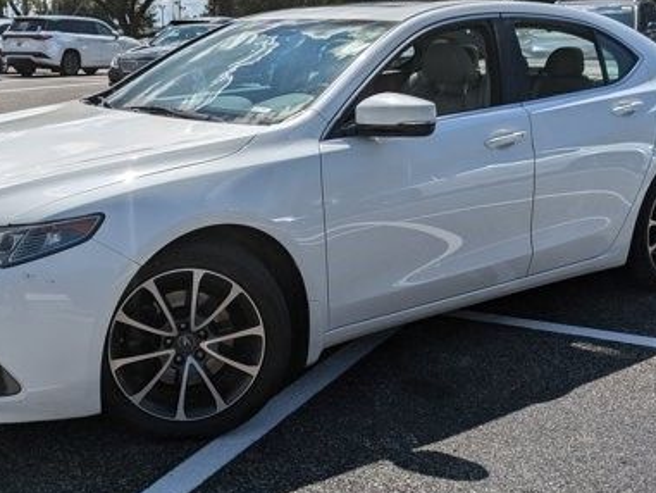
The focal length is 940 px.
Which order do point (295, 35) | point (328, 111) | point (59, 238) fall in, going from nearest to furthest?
point (59, 238) < point (328, 111) < point (295, 35)

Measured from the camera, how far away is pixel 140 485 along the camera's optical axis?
10.1ft

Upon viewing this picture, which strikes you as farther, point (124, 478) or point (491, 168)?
point (491, 168)

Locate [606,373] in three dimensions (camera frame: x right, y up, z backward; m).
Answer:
(1.17, -0.53, -4.08)

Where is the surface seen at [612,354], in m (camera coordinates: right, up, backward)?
(1.25, -0.47, -4.28)

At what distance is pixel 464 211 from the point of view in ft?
12.9

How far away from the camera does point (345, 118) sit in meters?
3.63

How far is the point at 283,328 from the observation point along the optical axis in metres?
3.43

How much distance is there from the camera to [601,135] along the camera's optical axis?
14.9ft

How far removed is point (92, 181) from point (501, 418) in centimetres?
176

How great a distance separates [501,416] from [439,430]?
28cm

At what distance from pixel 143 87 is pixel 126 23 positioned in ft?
195

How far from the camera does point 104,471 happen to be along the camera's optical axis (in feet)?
10.3

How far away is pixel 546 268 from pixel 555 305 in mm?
572

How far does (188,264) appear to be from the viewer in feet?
10.4

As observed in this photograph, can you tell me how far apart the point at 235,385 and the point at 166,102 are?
1.39 meters

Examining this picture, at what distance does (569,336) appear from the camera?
14.7 feet

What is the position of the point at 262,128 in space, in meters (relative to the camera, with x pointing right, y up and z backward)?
(-0.25, 0.45, -3.53)

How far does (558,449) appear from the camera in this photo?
3403 millimetres

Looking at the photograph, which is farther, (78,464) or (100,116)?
(100,116)

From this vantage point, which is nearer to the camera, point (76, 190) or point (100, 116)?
point (76, 190)

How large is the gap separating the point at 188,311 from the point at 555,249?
1925mm

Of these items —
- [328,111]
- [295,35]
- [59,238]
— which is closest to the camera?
[59,238]
